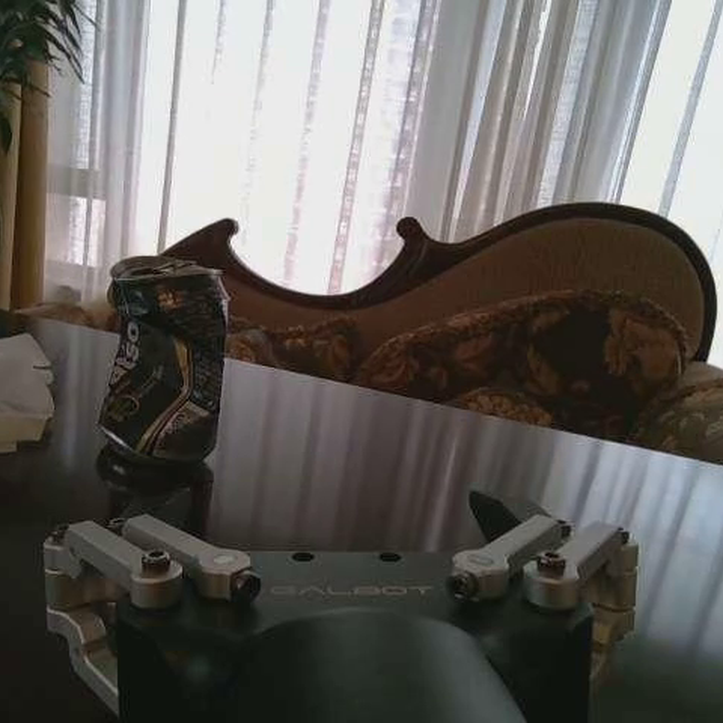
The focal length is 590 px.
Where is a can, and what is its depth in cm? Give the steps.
Position in the image: (161, 405)
Endpoints: (157, 459), (171, 259)
Size in the image = sqrt((171 - 157)^2 + (459 - 259)^2) = 200 px
Actual size: about 9.8 cm
Depth = focal length * actual size / size in the image = 590 * 9.8 / 200 = 28.9 cm
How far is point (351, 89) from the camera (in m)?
2.19
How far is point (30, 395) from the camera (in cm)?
33.1
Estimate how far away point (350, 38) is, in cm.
215.5
